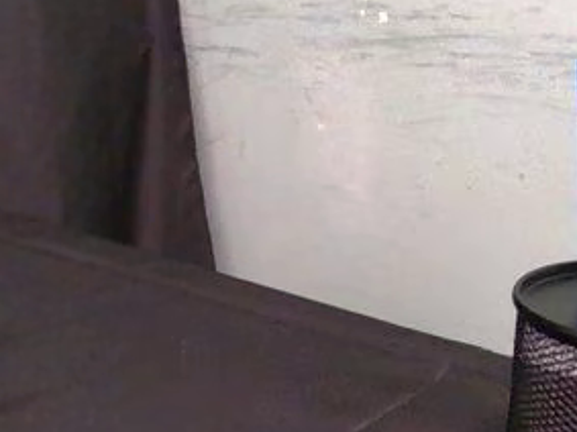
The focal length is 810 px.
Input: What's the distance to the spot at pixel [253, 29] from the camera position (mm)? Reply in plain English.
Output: Somewhere near 955 millimetres.
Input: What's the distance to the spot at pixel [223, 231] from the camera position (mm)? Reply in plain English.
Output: Somewhere near 1069 millimetres.
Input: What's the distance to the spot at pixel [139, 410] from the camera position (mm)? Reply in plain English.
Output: Somewhere near 411 millimetres.
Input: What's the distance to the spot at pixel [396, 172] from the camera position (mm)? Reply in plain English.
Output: Somewhere near 846 millimetres.
